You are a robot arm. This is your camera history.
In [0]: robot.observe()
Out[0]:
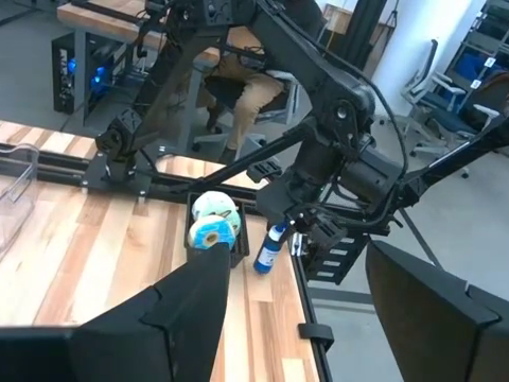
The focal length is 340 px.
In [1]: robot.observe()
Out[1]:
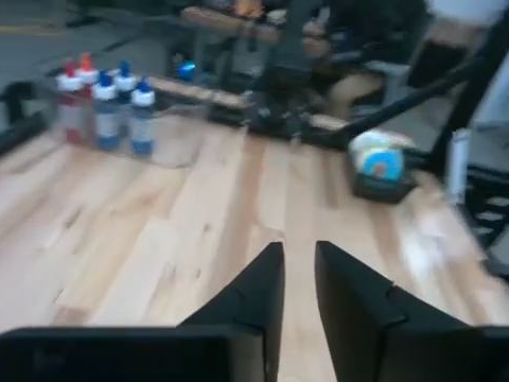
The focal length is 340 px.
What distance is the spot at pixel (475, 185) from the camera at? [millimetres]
736

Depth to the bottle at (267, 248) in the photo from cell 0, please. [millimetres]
606

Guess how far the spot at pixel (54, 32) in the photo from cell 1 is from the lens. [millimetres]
4074

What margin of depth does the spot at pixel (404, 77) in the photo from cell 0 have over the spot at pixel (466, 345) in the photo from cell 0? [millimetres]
4343

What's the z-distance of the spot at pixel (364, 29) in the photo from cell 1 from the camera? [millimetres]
1961

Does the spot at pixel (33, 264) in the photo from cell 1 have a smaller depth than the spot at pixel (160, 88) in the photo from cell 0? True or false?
True.

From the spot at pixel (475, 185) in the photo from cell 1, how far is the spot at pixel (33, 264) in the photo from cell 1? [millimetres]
815

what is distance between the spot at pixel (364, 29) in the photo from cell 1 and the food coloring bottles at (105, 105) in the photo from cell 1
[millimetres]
1868

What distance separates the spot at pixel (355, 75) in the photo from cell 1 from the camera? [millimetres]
2021

